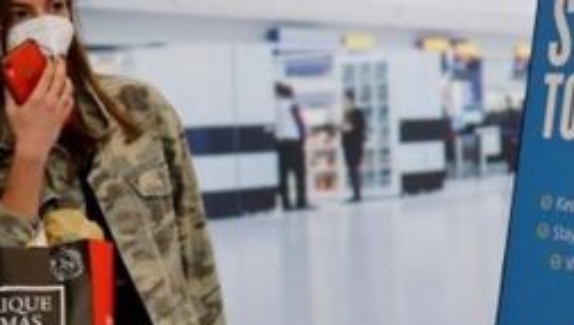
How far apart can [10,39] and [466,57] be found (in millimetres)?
2959

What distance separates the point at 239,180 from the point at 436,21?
844mm

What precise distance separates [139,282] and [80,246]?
0.13 m

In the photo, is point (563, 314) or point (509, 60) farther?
point (509, 60)

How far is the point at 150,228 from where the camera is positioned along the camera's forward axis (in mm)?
2289

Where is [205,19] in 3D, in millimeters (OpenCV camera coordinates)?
(-261, -458, 4837)

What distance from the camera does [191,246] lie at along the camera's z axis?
2.43 metres

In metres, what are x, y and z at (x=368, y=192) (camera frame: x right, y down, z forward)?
(0.28, 0.10, 5.04)

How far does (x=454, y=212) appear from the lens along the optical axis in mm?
5090

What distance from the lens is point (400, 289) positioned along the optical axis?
505 cm

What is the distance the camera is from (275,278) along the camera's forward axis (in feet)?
16.3

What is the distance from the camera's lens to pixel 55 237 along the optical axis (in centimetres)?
220

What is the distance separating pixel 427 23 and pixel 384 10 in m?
0.16

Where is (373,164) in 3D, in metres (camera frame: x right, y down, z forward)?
(0.29, 0.01, 5.03)

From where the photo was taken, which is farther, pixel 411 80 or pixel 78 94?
pixel 411 80

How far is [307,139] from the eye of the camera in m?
4.96

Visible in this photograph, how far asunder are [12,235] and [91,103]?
262 millimetres

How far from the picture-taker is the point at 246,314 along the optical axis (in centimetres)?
497

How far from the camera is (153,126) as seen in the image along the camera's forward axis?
2351mm

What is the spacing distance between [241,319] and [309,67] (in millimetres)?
864

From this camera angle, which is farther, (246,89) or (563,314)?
(246,89)
